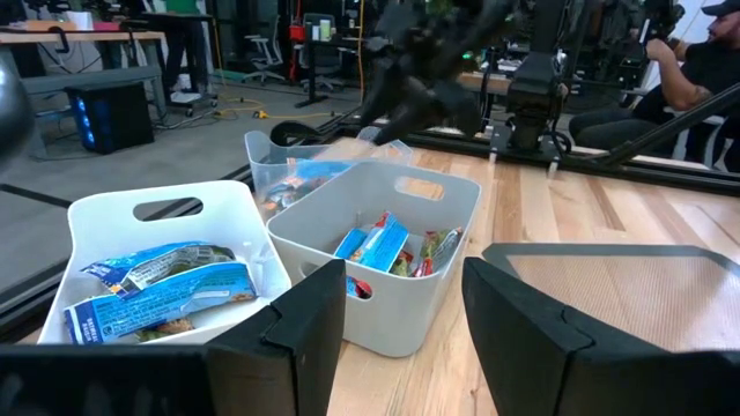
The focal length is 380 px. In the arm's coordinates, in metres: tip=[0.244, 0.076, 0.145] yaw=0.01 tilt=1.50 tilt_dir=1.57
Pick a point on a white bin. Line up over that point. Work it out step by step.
White bin: at (100, 220)
Going straight down, the gripper lands: below the image
Offset right in the image ~ -0.237 m
Offset up in the image ~ 0.190 m
Image right, in the arm's axes = (cos(yaw), sin(yaw)) = (cos(0.01), sin(0.01)) = (1.000, 0.010)
Image up, in the arm's axes = (-sin(yaw), cos(yaw)) = (-0.010, 1.000)
Move = offset right * image right + offset up * image up = -0.237 * (1.000, 0.010) + 0.190 * (-0.010, 1.000) = (-0.239, 0.188) m
Goal = tip + move = (0.244, 0.076) + (-0.239, 0.188) = (0.005, 0.264) m
Distance to move = sqrt((-0.239)**2 + 0.188**2) = 0.304 m
Lined up before moving (within 0.02 m)? 0.304 >= 0.02, so no
